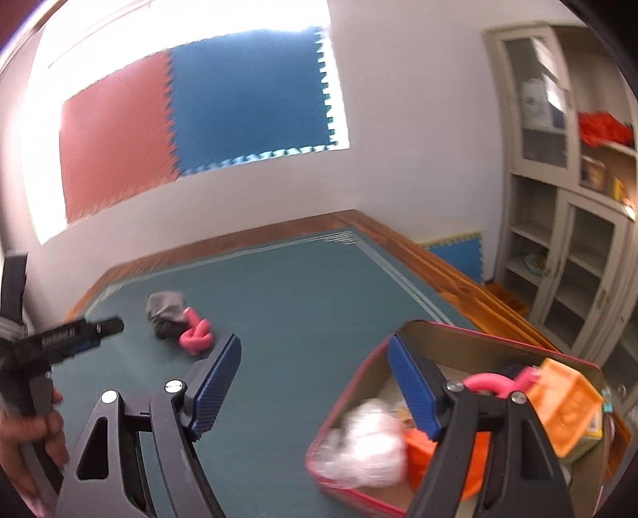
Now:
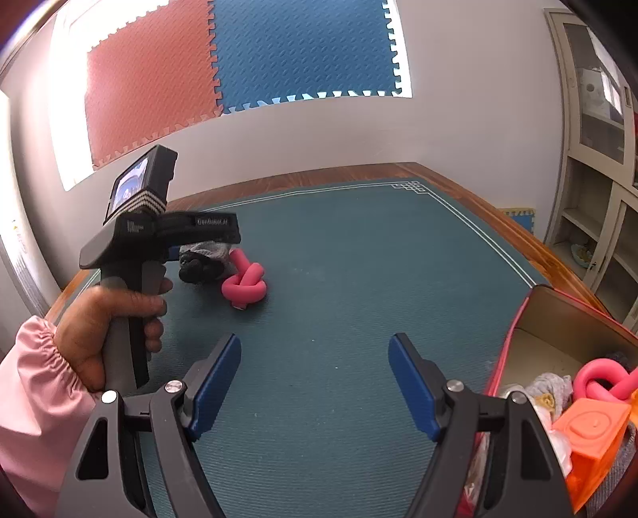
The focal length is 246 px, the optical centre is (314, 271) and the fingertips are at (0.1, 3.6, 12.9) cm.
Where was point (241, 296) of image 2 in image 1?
[194, 345]
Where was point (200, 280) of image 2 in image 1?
[163, 335]
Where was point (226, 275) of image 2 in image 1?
[183, 331]
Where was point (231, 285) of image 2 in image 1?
[186, 337]
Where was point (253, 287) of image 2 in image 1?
[203, 338]
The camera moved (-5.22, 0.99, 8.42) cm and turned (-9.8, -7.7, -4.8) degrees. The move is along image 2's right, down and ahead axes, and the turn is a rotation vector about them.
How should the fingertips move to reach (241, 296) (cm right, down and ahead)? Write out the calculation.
Same point in image 1: (194, 345)
Lens distortion: too large to triangulate
Depth by eye ≈ 23.0 cm
Right of the camera ≈ -7.0 cm
Down from the camera ≈ 2.4 cm
Offset = (right, down, depth) - fingertips = (-7.0, 2.4, 23.0) - (0.1, 3.6, 12.9) = (-7.1, -1.2, 10.1) cm
Is that point where the fingertips would close? no
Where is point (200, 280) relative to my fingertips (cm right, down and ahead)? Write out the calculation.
Same point in image 1: (163, 335)
Lens distortion: too large to triangulate
Depth by eye ≈ 24.5 cm
Right of the camera ≈ -12.2 cm
Down from the camera ≈ 1.0 cm
Offset = (right, down, depth) - fingertips = (-12.2, 1.0, 24.5) - (0.1, 3.6, 12.9) = (-12.3, -2.6, 11.6) cm
Is that point where the fingertips would close? no
